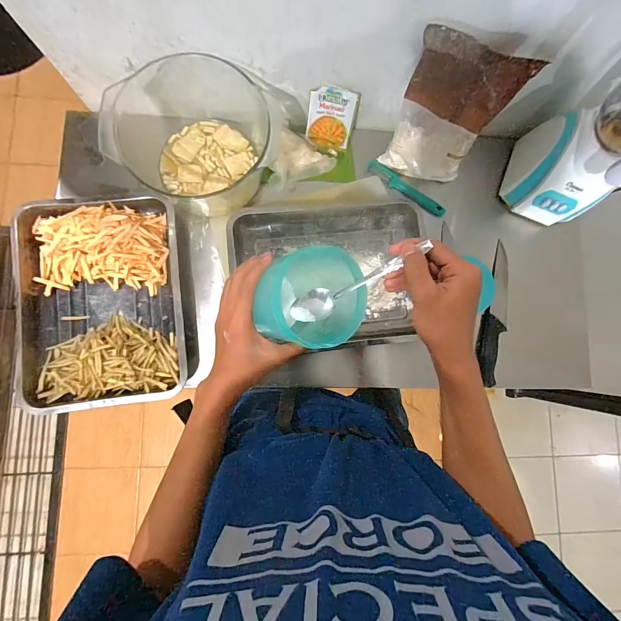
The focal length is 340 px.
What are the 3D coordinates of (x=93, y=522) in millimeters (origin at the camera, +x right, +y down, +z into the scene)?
(-784, 764, 1243)

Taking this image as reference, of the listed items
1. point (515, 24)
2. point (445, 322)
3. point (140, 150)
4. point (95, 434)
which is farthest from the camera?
point (95, 434)

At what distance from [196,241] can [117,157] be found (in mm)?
174

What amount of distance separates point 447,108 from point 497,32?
101mm

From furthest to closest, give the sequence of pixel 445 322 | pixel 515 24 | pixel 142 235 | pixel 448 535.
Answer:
pixel 142 235, pixel 515 24, pixel 445 322, pixel 448 535

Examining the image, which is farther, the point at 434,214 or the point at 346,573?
the point at 434,214

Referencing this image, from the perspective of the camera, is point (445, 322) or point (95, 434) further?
point (95, 434)

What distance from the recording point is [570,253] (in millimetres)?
679

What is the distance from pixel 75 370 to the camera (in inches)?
21.67

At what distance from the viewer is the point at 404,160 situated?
0.625 m

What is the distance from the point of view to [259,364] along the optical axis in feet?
1.344

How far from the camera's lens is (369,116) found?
629 millimetres

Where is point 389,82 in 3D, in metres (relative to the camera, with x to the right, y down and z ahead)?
(0.130, -0.376, 0.557)

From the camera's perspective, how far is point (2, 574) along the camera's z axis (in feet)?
4.032

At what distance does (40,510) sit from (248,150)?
5.076 ft

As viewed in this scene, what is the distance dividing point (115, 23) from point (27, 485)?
1555 millimetres

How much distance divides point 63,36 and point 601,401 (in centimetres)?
145.3

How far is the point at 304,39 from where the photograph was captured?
18.91 inches

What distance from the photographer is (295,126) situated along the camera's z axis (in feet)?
2.146

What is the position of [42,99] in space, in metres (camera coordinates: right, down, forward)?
(-1.063, -0.839, 1.362)

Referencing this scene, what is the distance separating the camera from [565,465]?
141.9 centimetres

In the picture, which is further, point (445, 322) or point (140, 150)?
point (140, 150)

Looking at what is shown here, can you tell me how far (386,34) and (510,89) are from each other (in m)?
0.193
